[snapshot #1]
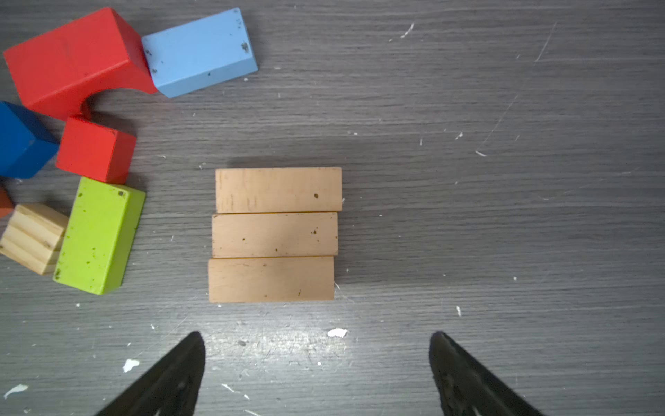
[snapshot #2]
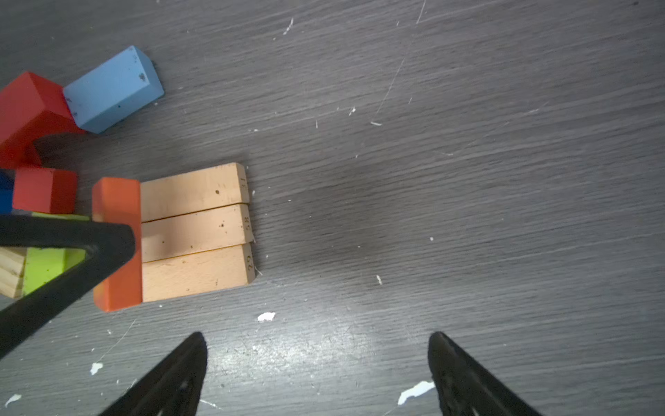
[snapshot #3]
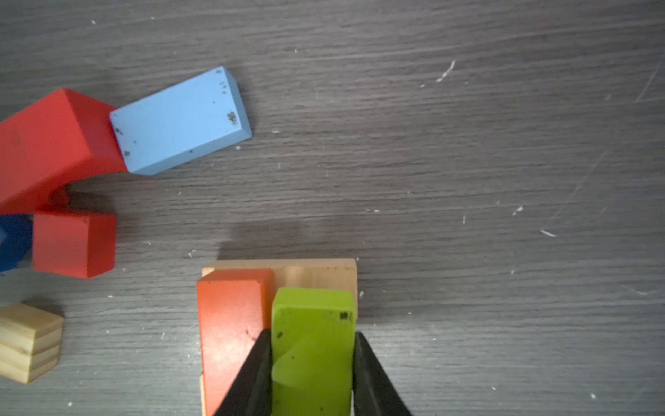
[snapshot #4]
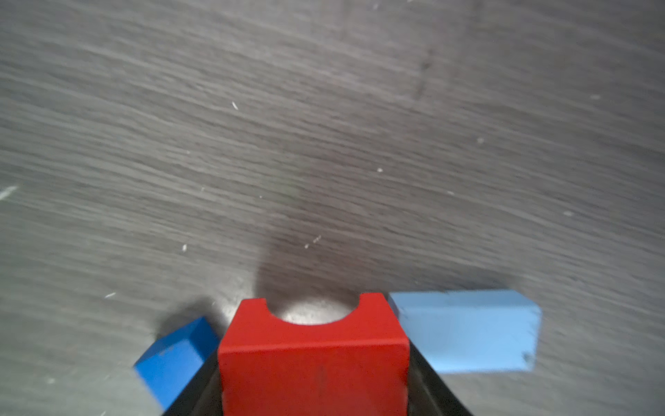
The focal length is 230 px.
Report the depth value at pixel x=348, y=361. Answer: It's roughly 67 mm from the lens.
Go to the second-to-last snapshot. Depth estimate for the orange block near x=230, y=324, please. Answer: Around 96 mm.
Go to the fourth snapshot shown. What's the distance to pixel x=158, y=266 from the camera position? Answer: About 108 mm from the camera.
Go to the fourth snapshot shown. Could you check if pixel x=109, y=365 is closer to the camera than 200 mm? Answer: Yes
